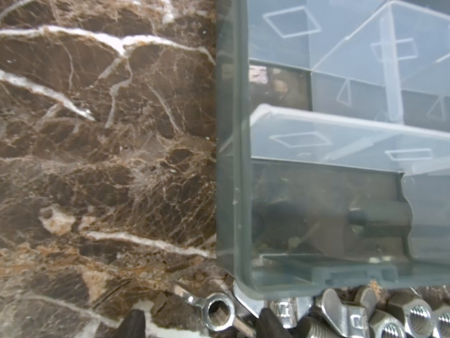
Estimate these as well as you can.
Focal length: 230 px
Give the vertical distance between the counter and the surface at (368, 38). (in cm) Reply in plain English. It's 4.8 cm up.
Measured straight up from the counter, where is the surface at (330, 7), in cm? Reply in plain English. It's 3.4 cm up.
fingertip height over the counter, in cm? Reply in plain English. The drop is 3.6 cm.
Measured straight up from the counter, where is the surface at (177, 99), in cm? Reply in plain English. Its height is 0.0 cm.
